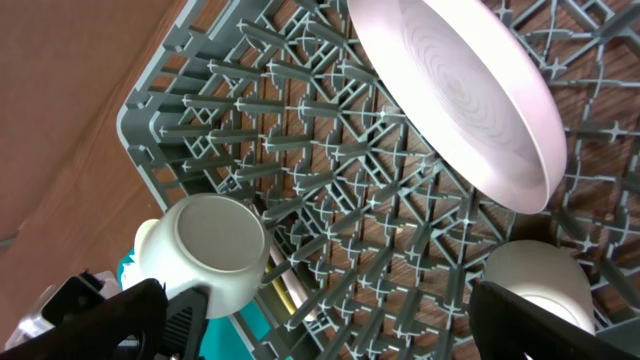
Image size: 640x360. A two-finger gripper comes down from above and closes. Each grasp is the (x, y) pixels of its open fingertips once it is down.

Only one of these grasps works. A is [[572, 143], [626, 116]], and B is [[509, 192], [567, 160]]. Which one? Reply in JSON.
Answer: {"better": "A", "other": "misses"}

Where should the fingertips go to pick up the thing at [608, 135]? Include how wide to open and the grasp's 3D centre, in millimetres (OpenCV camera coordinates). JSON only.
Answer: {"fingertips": [[590, 111], [623, 146]], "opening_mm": 31, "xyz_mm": [200, -34, 222]}

